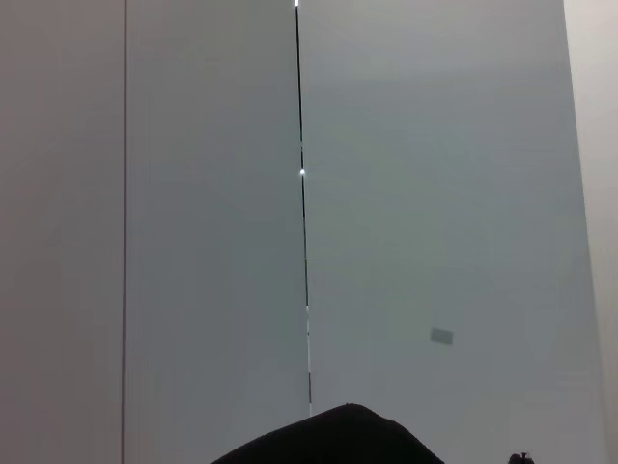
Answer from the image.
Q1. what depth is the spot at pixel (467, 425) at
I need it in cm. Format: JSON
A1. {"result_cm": 83.3}

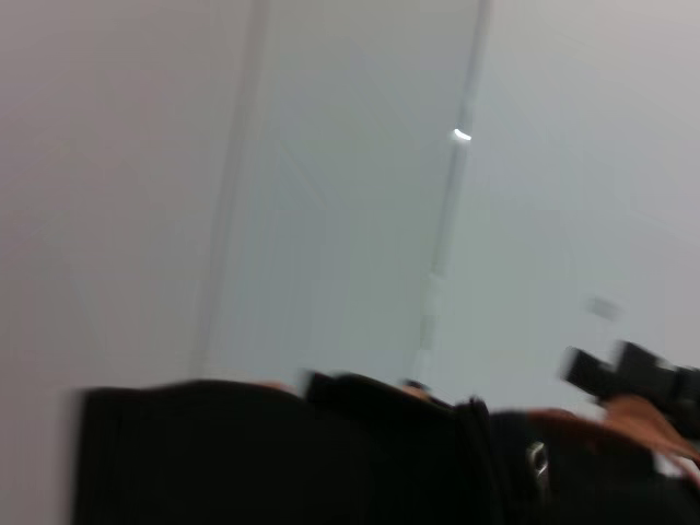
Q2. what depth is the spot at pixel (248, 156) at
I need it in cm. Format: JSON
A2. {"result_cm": 54.3}

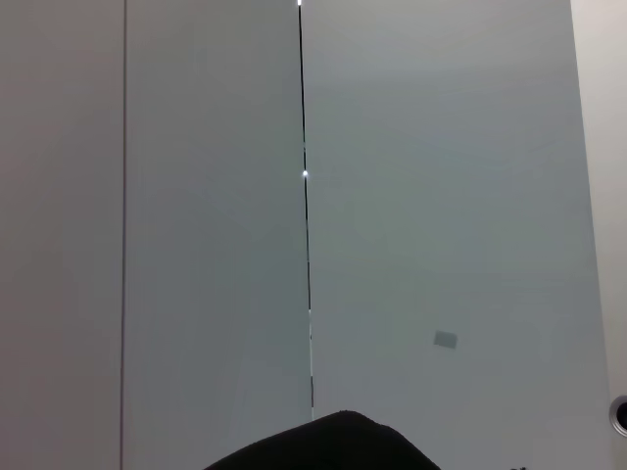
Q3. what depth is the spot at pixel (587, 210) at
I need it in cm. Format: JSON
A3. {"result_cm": 82.2}

